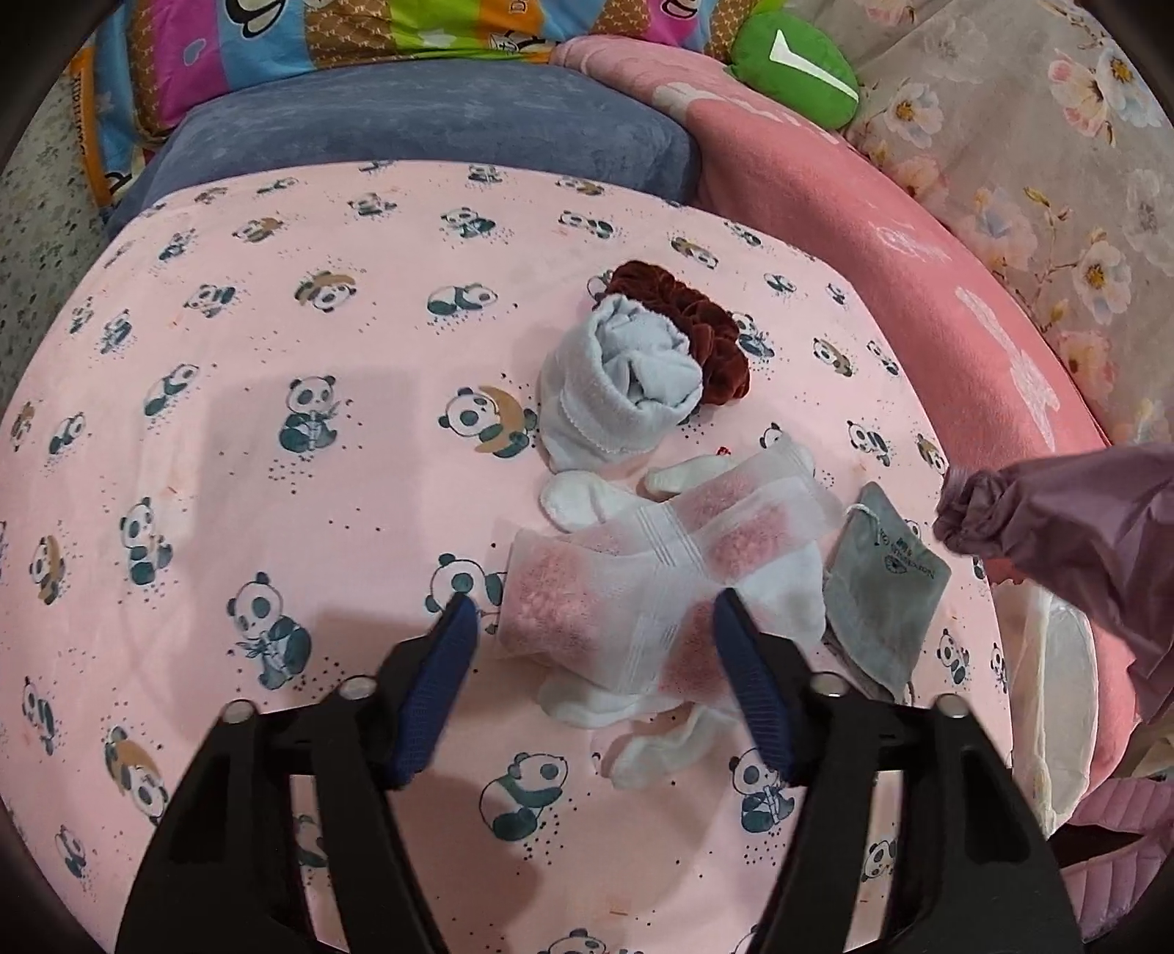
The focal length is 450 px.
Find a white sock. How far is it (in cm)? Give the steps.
Location: (577, 498)
Edge pixels: (580, 471), (602, 522)
Span in the image = √((602 - 580)² + (522 - 471)²) = 56 px
Physical span ≈ 2.0 cm
Distance = focal length × physical span / span in the image = 450 × 2.0 / 56 = 16.1 cm
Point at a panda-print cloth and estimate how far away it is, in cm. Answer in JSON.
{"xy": [336, 544], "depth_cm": 12.7}
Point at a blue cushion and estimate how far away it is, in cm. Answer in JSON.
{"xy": [462, 111], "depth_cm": 35.2}
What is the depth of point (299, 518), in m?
0.126
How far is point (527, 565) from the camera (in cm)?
12.4
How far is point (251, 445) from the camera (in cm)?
13.1
